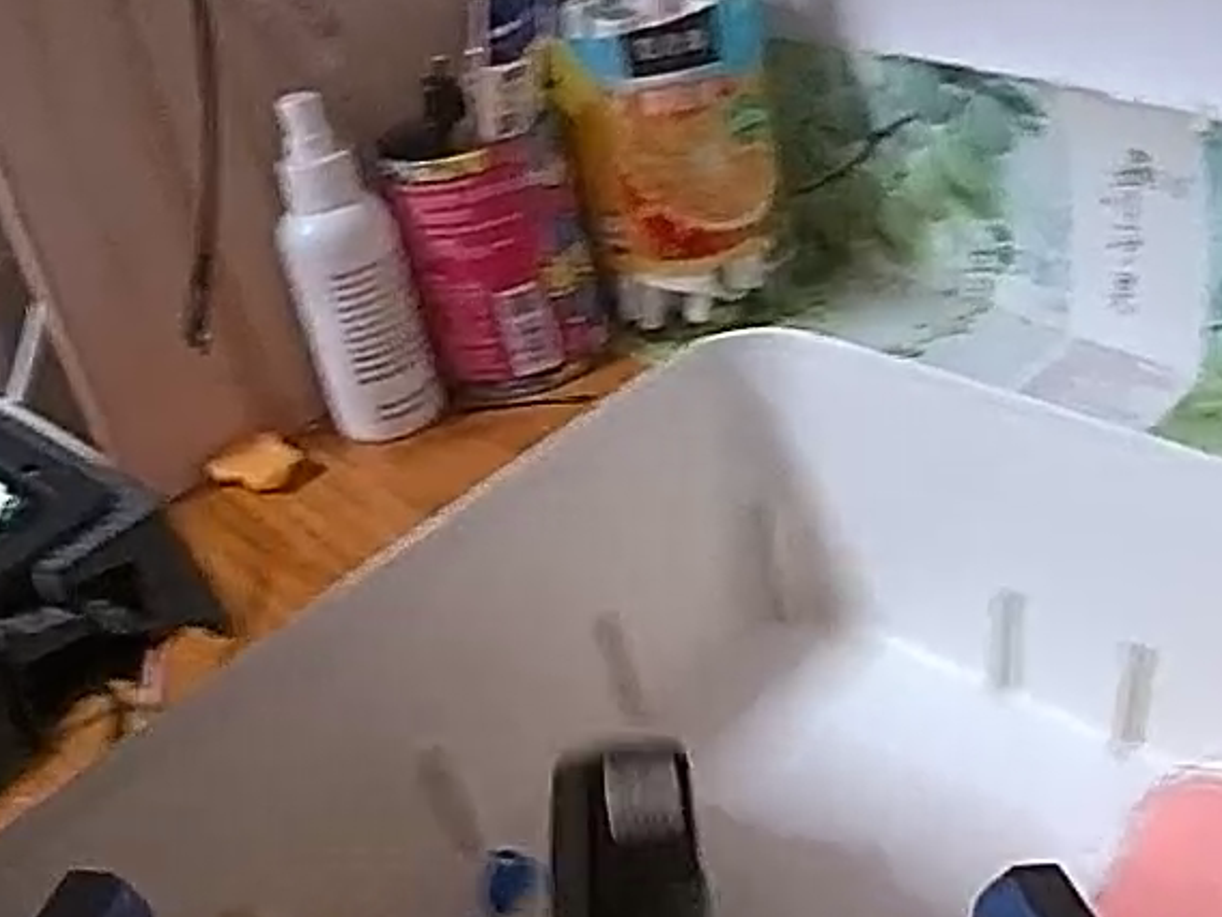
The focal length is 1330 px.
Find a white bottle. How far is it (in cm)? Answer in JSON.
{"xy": [338, 244], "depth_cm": 47.4}
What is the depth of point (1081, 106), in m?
0.415
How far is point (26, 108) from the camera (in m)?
0.421
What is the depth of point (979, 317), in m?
0.496
